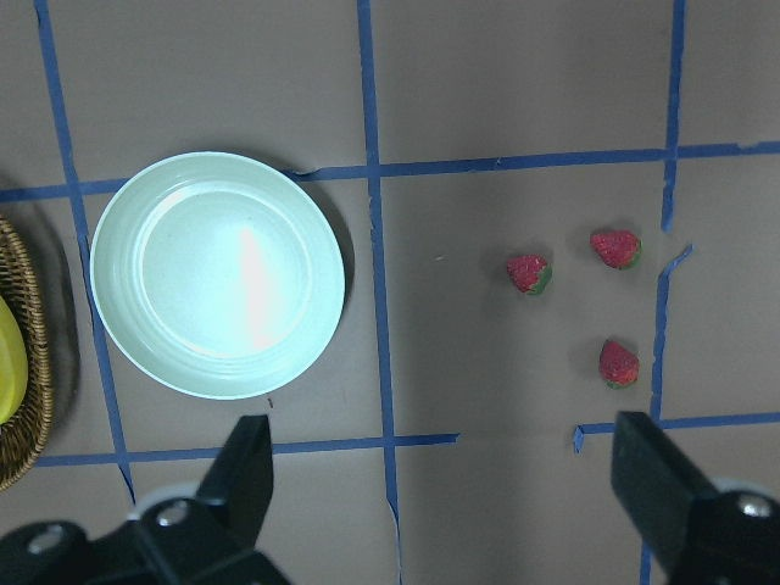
Could you work out how far sideways the hand needs to shift to line up with the pale mint-green plate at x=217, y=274?
Options: 167 mm to the left | 167 mm to the right
167 mm to the left
Approach-axis distance from fingertips to the pale mint-green plate, please.
Options: 306 mm | 569 mm
306 mm
